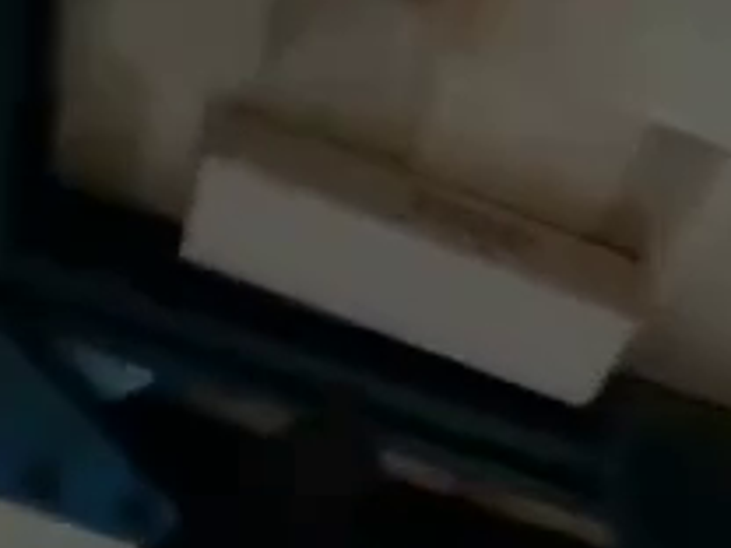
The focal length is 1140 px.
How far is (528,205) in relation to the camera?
0.624ft

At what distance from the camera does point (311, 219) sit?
18.5 centimetres

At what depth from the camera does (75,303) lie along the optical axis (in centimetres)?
20.2

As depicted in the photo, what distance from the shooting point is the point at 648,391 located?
0.205 m

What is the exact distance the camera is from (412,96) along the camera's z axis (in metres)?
0.181

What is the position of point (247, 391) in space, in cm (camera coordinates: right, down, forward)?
(-2.1, 2.1, 20.8)

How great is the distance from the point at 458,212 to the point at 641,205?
0.098 ft

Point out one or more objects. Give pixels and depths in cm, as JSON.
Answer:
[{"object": "tan wooden block", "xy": [416, 247], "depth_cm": 18.3}]

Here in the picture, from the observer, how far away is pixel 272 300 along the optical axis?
0.200 m

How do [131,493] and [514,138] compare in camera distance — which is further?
[131,493]

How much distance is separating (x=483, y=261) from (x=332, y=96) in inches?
1.43

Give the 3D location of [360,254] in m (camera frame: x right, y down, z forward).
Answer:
(-0.001, -0.003, 0.186)

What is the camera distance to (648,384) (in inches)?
8.24

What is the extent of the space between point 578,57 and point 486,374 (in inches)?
2.34

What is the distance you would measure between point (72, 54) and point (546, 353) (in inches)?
3.68

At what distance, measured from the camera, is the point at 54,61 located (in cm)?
18.8

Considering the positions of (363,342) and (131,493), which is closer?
(363,342)
